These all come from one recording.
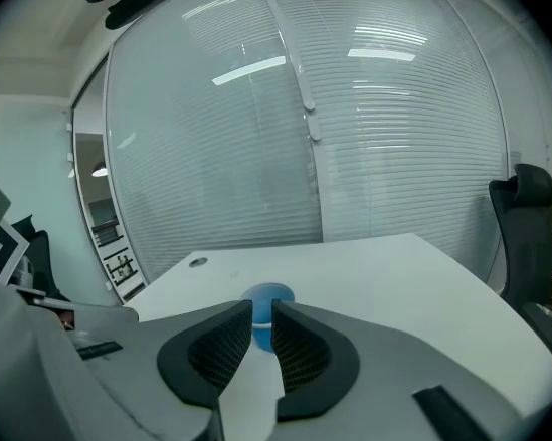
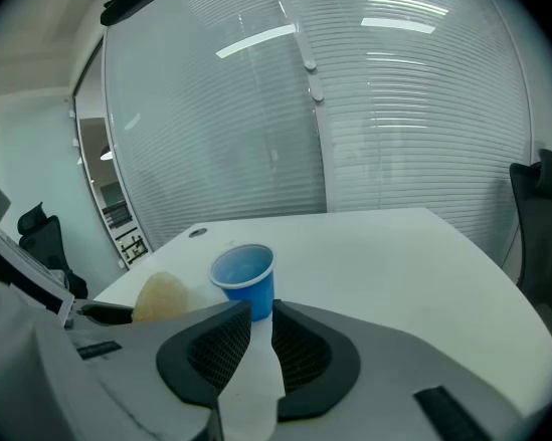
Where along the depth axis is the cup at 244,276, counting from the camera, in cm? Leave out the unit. 17.0
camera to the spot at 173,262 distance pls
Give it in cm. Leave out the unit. 30.8
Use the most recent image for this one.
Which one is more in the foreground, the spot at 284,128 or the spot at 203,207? spot at 284,128
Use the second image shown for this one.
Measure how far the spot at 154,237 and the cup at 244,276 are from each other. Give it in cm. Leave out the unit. 92.6
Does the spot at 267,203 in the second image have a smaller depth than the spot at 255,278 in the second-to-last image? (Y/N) N.
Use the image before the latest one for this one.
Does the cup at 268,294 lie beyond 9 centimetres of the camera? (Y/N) Y.
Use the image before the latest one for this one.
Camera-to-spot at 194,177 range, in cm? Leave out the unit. 52.4
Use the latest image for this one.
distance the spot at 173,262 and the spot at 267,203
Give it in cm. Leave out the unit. 34.3
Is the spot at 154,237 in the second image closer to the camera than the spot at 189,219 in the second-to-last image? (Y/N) N.
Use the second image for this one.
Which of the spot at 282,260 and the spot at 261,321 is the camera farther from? spot at 282,260
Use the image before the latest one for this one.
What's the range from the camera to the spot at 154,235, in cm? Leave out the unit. 63.5
